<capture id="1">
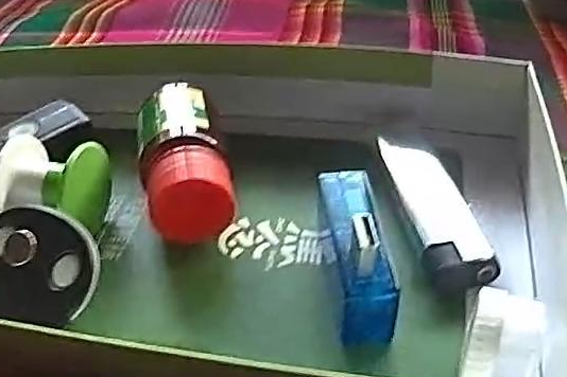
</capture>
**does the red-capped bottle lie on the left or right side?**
left

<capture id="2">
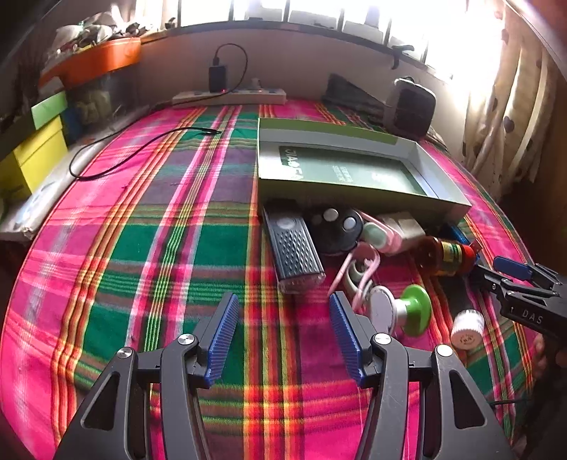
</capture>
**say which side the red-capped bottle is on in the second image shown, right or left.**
right

